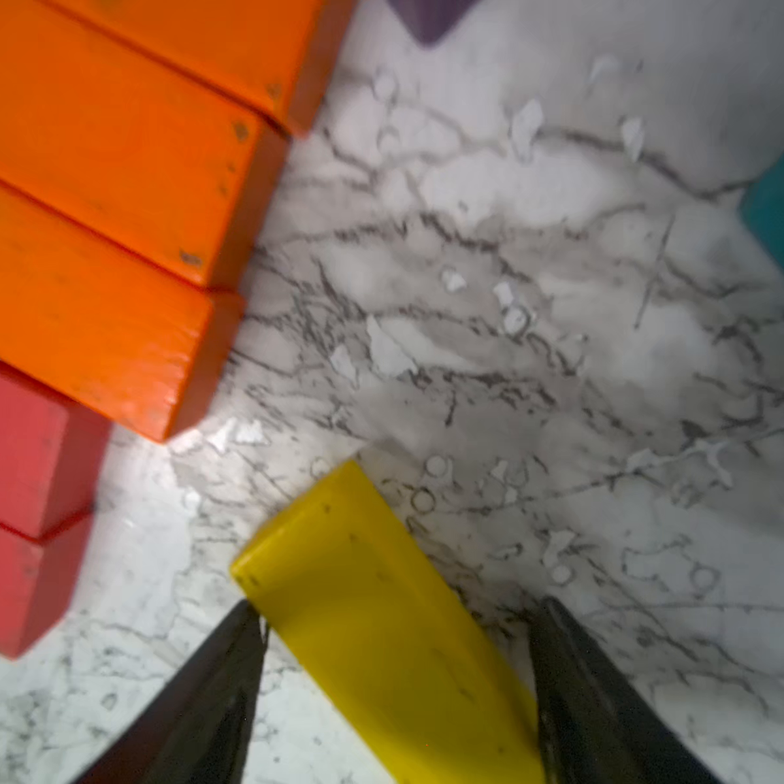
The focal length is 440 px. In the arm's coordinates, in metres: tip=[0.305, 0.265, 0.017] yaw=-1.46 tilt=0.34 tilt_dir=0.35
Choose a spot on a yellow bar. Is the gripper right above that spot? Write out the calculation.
Yellow bar: at (383, 624)
Spot straight below the gripper: (402, 632)
Gap right in the picture: about -0.003 m
Gap up in the picture: about 0.008 m
Picture right, in the arm's axes = (cos(yaw), sin(yaw)) = (cos(-1.46), sin(-1.46)) = (0.111, -0.994)
Picture up, in the arm's axes = (-sin(yaw), cos(yaw)) = (0.994, 0.111)
Move = gap right * picture right + gap up * picture up = -0.003 * (0.111, -0.994) + 0.008 * (0.994, 0.111) = (0.008, 0.004) m
Target = tip + move = (0.305, 0.265) + (0.008, 0.004) = (0.313, 0.269) m
Distance to move = sqrt(0.008^2 + 0.004^2) = 0.009 m
Lined up (within 0.02 m)? 0.009 < 0.02, so yes
